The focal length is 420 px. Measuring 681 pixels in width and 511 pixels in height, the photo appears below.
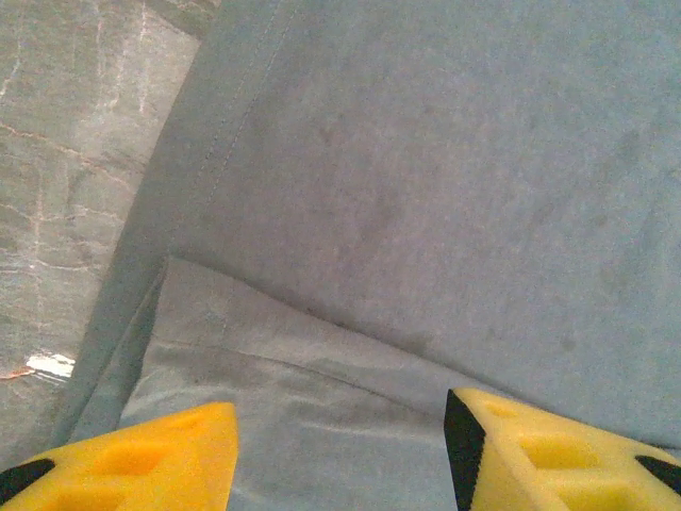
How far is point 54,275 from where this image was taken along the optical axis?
0.134 metres

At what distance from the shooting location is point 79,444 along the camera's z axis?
0.223ft

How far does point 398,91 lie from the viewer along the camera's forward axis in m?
0.157

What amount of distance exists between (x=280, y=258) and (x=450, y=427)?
8.6 cm

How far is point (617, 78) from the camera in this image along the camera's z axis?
0.183 meters

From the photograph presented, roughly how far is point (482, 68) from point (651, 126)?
0.092 m

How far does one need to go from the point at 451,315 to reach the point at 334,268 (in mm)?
55

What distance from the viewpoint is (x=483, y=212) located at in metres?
0.173

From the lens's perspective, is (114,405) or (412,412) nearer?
(114,405)

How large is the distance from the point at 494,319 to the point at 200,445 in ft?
0.471

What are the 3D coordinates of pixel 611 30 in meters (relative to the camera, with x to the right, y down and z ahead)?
(0.119, -0.097, 0.179)

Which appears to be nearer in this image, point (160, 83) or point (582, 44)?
point (160, 83)

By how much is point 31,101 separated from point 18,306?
64mm

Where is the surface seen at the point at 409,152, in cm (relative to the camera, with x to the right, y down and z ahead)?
(2.8, -4.0, 16.1)

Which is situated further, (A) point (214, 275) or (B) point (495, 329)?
(B) point (495, 329)

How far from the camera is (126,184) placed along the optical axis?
13.6cm

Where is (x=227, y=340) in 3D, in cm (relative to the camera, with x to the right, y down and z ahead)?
(-3.9, 3.0, 15.2)

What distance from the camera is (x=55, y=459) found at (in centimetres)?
6.4

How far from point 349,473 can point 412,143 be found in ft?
0.444

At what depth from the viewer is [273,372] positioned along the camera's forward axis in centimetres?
15.7

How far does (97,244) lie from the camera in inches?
5.37
